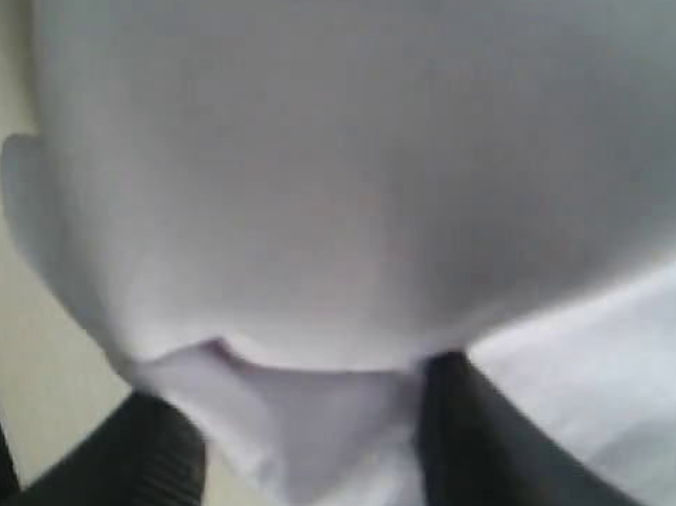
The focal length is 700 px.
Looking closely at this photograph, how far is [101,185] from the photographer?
0.127 meters

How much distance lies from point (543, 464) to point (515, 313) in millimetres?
56

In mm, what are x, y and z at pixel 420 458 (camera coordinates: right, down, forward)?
(15, 37, 130)

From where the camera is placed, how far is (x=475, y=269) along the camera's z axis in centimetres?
13.6

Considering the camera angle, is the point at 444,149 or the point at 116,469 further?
the point at 444,149

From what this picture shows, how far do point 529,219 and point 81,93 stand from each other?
0.281 ft

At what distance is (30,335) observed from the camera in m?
0.141

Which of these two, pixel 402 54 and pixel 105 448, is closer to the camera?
pixel 105 448

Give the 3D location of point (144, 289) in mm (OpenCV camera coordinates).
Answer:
(-36, 7, 131)

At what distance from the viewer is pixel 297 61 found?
0.123 metres

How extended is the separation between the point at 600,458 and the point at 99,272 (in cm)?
11.2

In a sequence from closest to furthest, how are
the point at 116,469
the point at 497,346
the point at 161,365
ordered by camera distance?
the point at 116,469 → the point at 161,365 → the point at 497,346

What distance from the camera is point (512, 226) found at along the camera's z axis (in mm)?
134

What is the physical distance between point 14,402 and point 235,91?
0.082 metres

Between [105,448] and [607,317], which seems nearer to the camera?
[105,448]

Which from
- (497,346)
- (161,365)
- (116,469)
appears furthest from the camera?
(497,346)

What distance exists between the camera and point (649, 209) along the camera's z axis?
13.4 cm

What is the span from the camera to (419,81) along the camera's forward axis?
0.411ft

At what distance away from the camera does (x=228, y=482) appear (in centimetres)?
15.5

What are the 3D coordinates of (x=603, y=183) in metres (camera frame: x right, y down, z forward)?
(0.049, -0.013, 0.132)

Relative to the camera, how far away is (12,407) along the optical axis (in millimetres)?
148

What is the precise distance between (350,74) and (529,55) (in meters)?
0.032

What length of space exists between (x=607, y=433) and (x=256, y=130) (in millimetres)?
98
